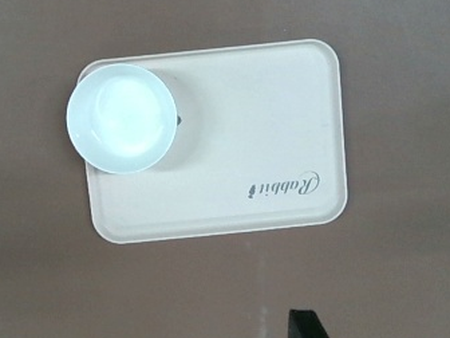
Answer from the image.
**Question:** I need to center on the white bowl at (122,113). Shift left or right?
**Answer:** Left

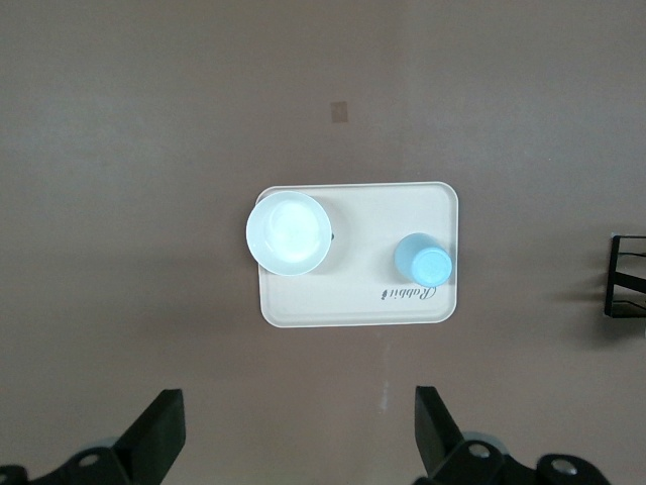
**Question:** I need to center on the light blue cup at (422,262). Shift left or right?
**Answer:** Right

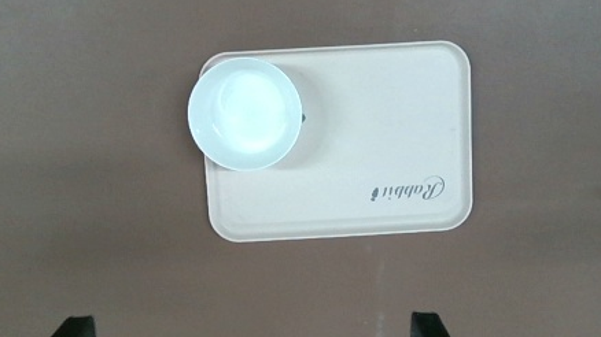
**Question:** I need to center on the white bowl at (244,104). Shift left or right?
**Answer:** Left

